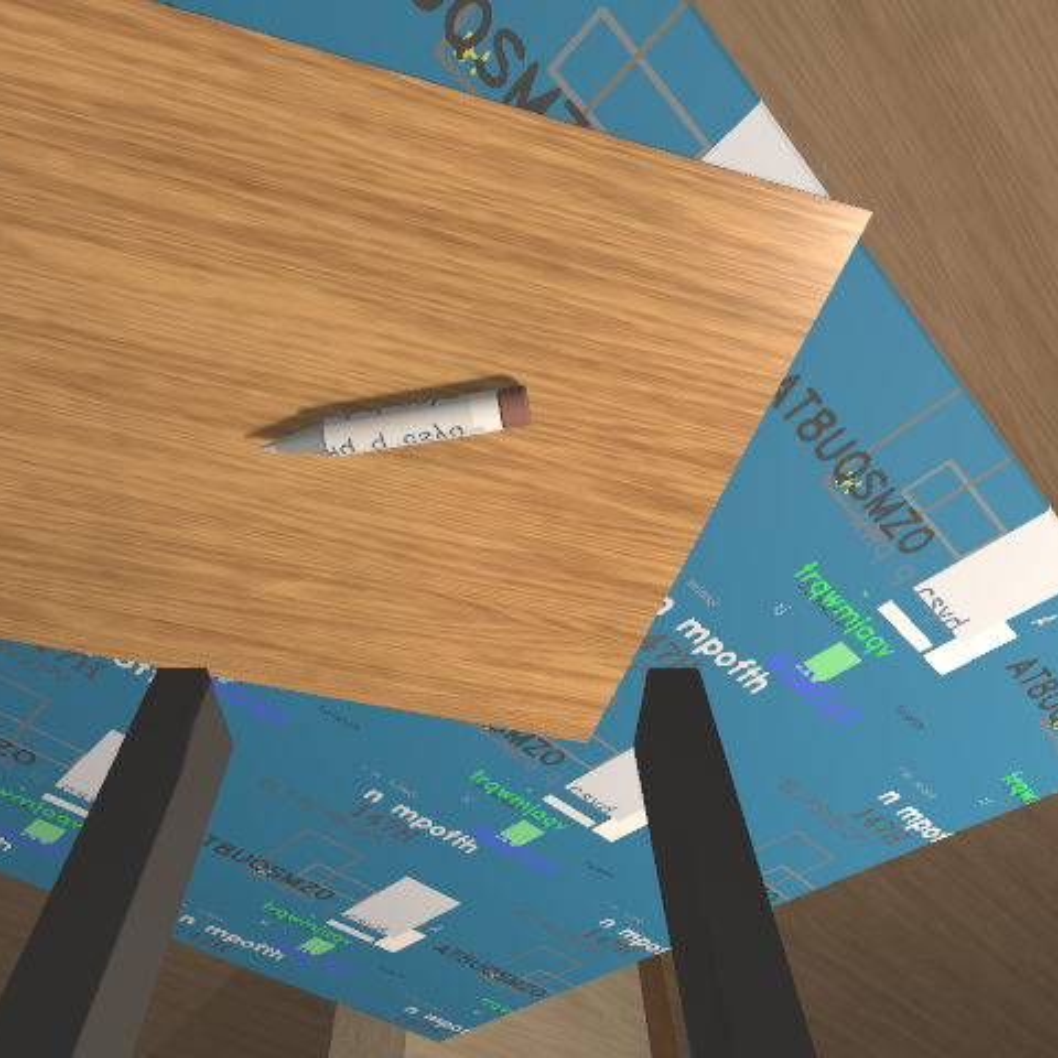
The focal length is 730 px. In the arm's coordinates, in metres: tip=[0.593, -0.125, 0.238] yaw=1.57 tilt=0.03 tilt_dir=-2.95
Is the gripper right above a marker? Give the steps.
Marker: pixel (411, 424)
Spot straight below the gripper: (465, 300)
Offset right in the picture ~ -0.023 m
Offset up in the picture ~ -0.045 m
Picture right, in the arm's axes = (cos(yaw), sin(yaw)) = (cos(1.57), sin(1.57)) = (0.001, 1.000)
Picture up, in the arm's axes = (-sin(yaw), cos(yaw)) = (-1.000, 0.001)
Move = offset right * picture right + offset up * picture up = -0.023 * (0.001, 1.000) + (-0.045) * (-1.000, 0.001) = (0.045, -0.023) m
Target = tip + move = (0.593, -0.125) + (0.045, -0.023) = (0.638, -0.148) m
Distance to move = sqrt(0.045**2 + (-0.023)**2) = 0.051 m
Lined up (within 0.02 m)? 0.051 >= 0.02, so no
